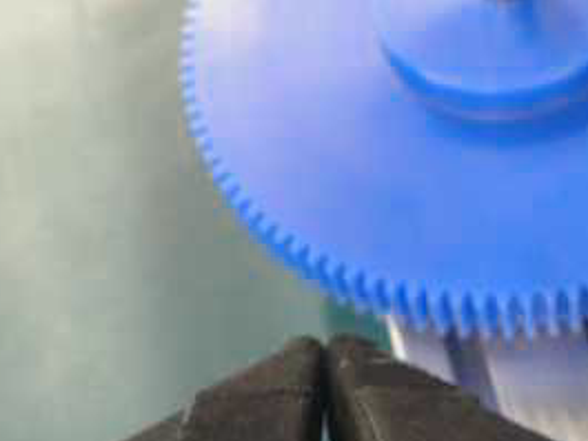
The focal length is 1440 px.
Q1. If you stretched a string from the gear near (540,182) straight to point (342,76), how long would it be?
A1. ~4.8 centimeters

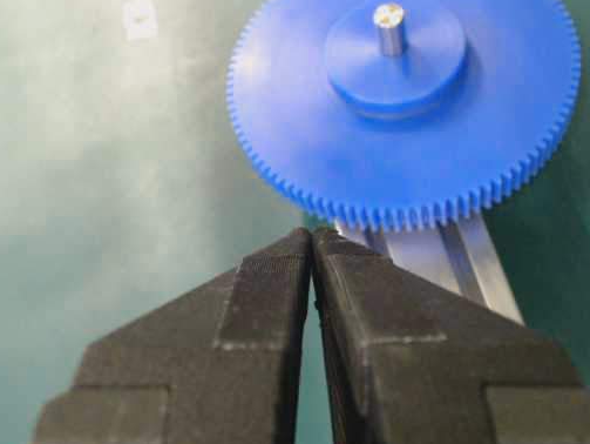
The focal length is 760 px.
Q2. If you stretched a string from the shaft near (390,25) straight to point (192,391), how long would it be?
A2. ~22.9 centimeters

